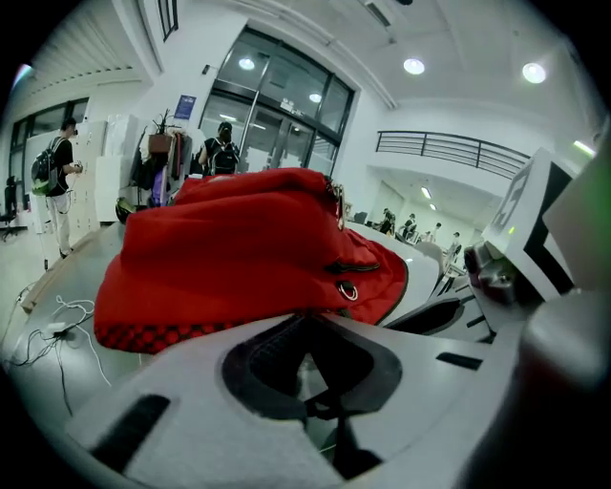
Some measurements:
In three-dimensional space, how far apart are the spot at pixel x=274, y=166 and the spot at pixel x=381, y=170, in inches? 135.7 in
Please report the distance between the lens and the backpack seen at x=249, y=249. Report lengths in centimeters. 10.1 cm
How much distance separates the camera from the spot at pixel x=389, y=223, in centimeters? 482.6 cm
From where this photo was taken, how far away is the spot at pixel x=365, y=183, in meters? 4.443 m
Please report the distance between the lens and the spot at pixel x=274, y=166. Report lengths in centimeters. 308.2 cm
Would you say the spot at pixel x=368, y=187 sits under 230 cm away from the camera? no
